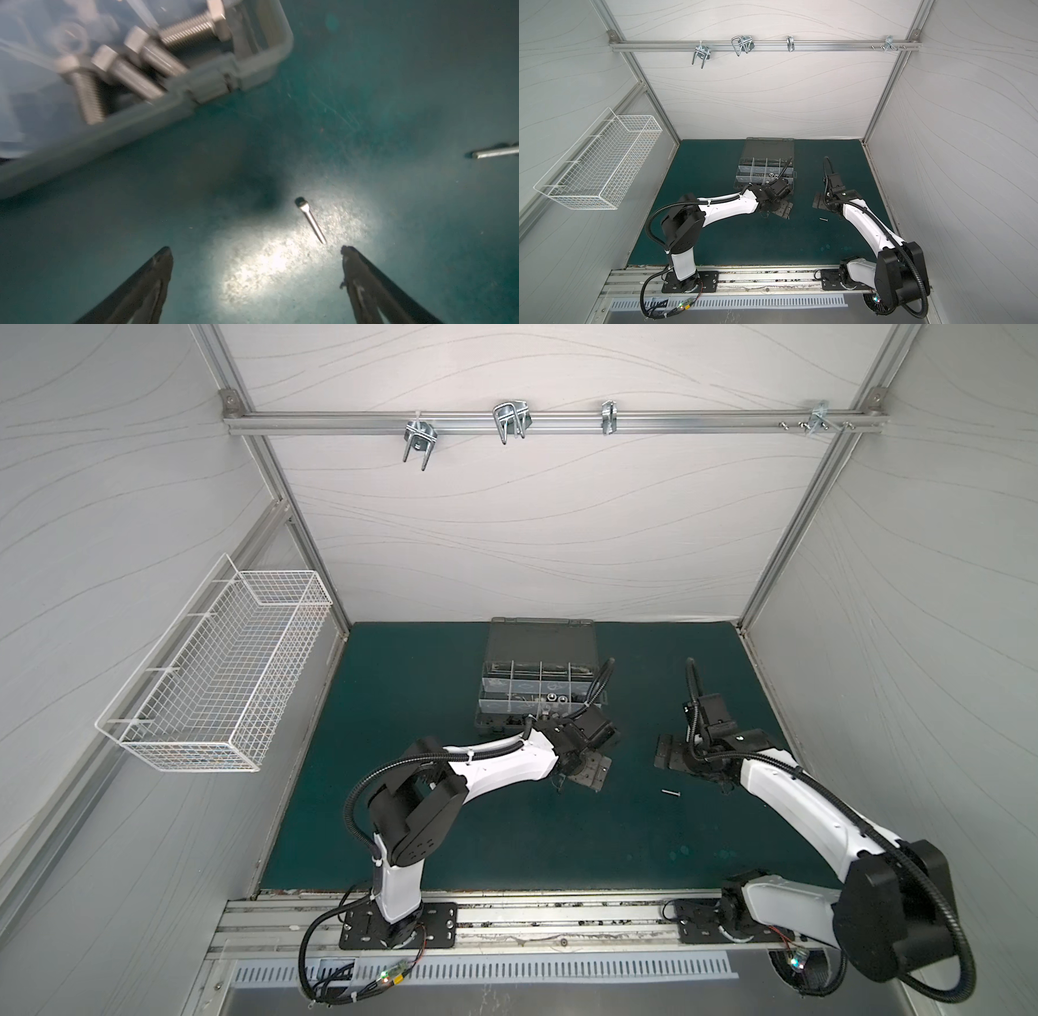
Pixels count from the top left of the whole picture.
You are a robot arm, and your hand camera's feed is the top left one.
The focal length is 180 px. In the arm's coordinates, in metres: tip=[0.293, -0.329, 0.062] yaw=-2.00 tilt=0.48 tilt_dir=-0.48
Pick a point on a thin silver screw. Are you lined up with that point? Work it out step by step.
Thin silver screw: pixel (310, 220)
Going straight down, the gripper lands at: (252, 225)
Error right in the image ≈ 0.046 m
Error up in the image ≈ 0.003 m
Image right, in the arm's axes = (cos(yaw), sin(yaw)) = (cos(-2.00), sin(-2.00)) = (-0.416, -0.909)
Image up, in the arm's axes = (-sin(yaw), cos(yaw)) = (0.909, -0.416)
Move = error right × image right + error up × image up = 0.046 × (-0.416, -0.909) + 0.003 × (0.909, -0.416) = (-0.016, -0.043) m
Target = tip + move = (0.293, -0.329) + (-0.016, -0.043) = (0.277, -0.372) m
Distance to move = √((-0.016)² + (-0.043)²) = 0.046 m
Lined up (within 0.02 m)? 0.046 ≥ 0.02, so no
